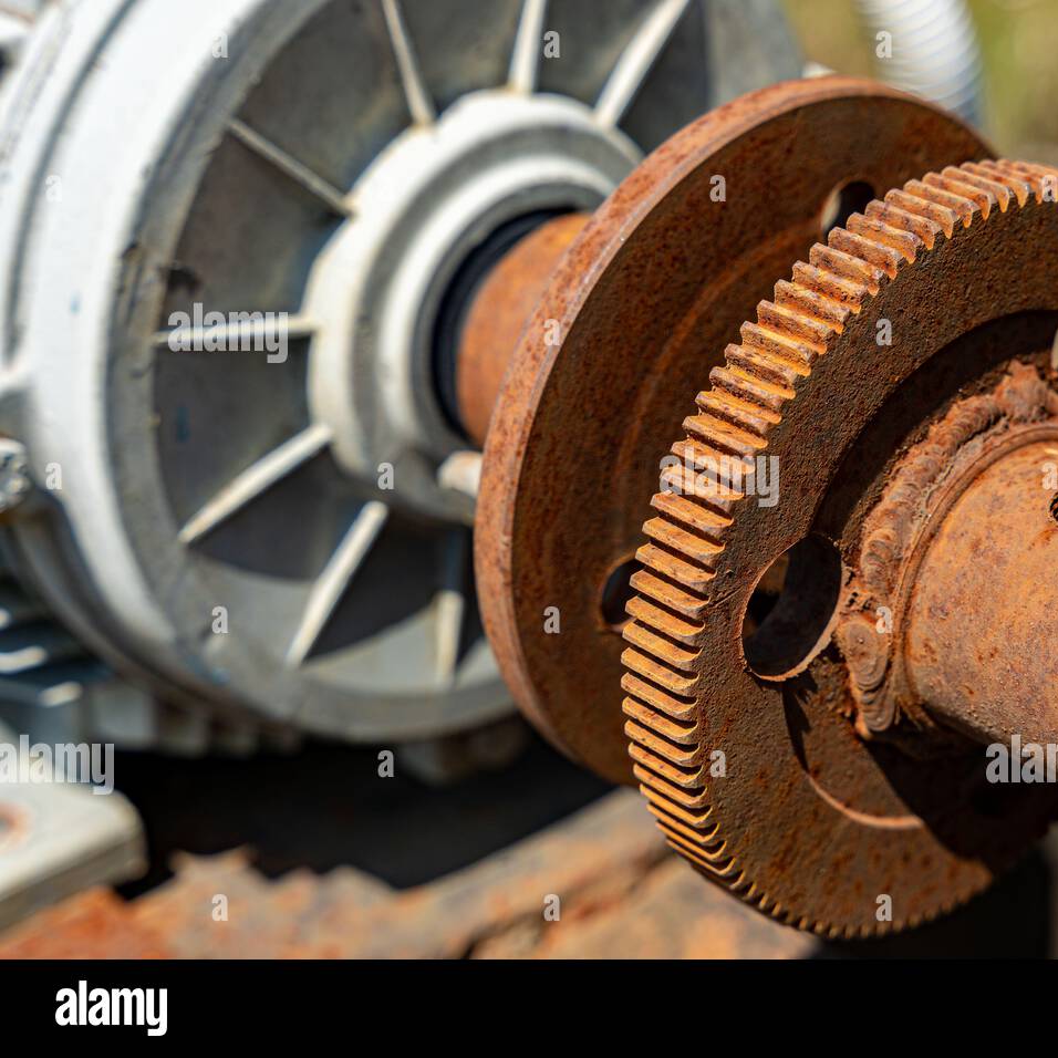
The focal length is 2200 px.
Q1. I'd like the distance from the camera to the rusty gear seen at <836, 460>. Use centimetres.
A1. 34.1 cm

